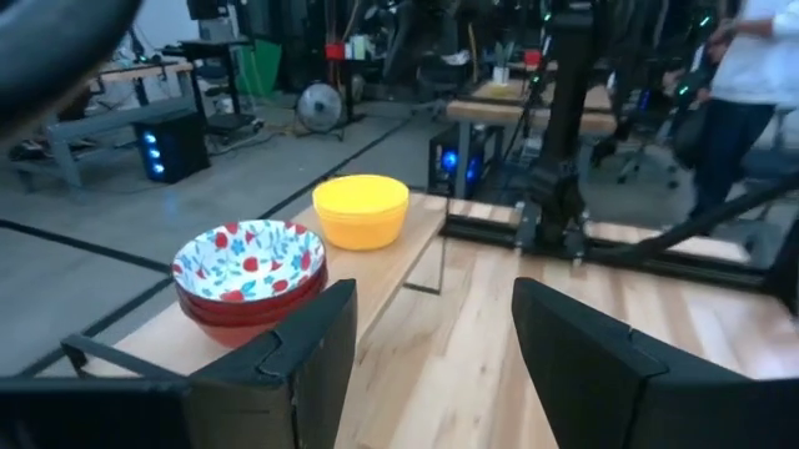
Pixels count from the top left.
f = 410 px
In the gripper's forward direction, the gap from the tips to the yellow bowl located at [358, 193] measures 41.8 cm.
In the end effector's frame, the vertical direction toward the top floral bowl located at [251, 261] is down.
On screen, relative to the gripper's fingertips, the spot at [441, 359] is lower.
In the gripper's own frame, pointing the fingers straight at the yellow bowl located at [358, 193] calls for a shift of 6.8 cm left and 8.4 cm down.
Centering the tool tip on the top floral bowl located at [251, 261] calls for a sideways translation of 15.3 cm left.
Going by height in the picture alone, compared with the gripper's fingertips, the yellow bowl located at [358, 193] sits higher.
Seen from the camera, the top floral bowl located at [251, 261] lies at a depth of 38.1 cm.
